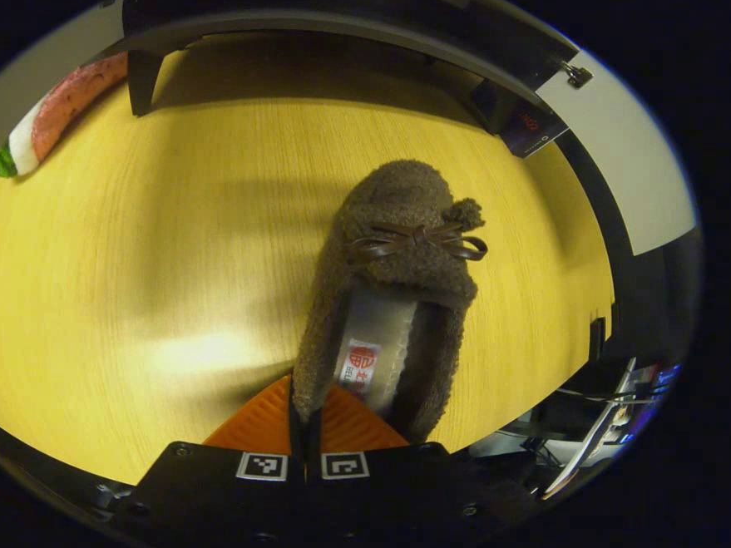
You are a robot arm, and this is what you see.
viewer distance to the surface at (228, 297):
142 mm.
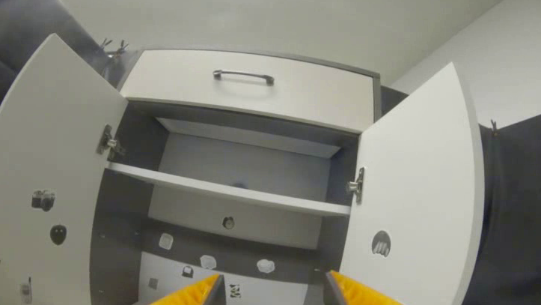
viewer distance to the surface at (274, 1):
1624 mm.
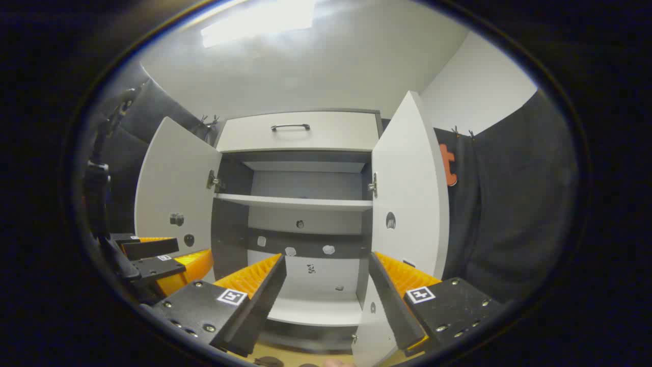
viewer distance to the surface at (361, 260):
558 mm.
